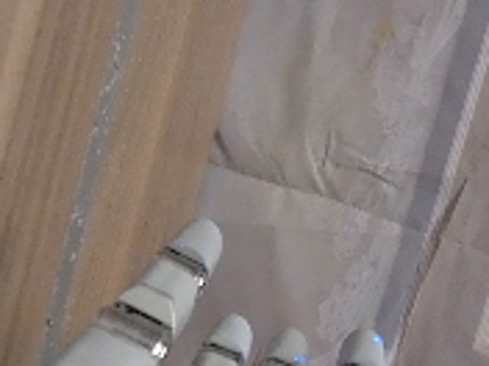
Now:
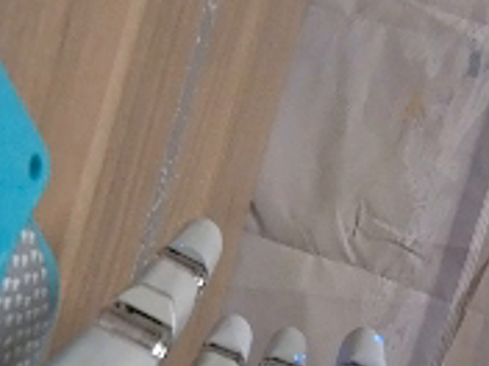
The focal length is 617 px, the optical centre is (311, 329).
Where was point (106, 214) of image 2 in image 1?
[53, 71]
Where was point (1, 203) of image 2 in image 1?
out of view
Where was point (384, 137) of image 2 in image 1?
[354, 60]
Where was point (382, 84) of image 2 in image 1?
[350, 4]
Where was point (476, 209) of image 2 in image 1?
[449, 134]
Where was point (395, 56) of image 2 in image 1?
out of view
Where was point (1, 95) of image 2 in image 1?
out of view
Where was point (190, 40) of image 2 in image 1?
out of view
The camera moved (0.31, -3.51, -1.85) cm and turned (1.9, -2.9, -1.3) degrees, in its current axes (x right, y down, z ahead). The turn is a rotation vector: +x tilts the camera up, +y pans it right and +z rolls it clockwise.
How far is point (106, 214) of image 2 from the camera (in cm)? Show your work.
In image 1: (53, 71)
Lens distortion: small, but non-square pixels can throw off triangulation
Depth: about 23.2 cm
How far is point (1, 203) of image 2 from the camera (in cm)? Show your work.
In image 1: out of view, so can't triangulate
Depth: about 11.3 cm
